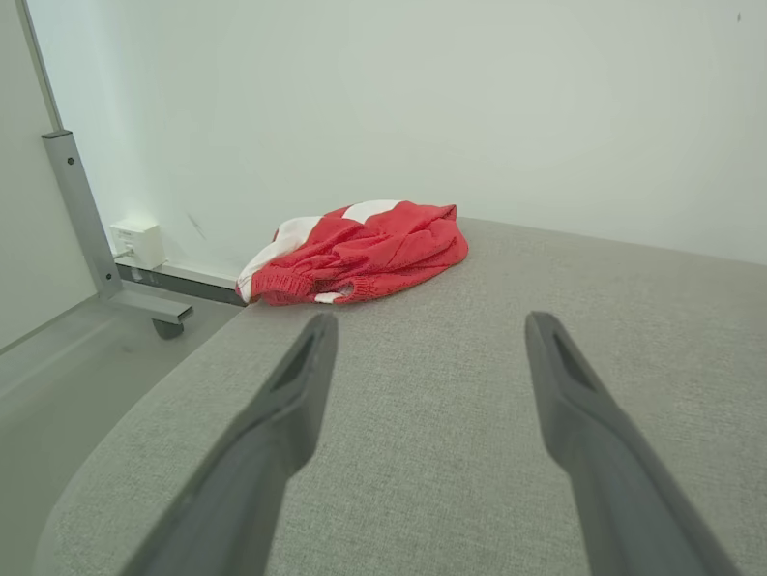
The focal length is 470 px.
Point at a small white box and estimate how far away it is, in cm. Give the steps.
Pixel: (134, 234)
Edges: (132, 220), (143, 268)
Size in pixels = √((143 - 132)² + (268 - 220)²) = 49 px
True size ≈ 10.1 cm
Distance from the camera = focal length × true size / size in pixels = 470 × 10.1 / 49 = 96.9 cm
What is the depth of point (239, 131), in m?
0.807
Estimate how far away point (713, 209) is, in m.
0.641
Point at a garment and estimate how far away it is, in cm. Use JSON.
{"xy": [344, 257], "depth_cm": 39.2}
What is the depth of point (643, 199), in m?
0.662
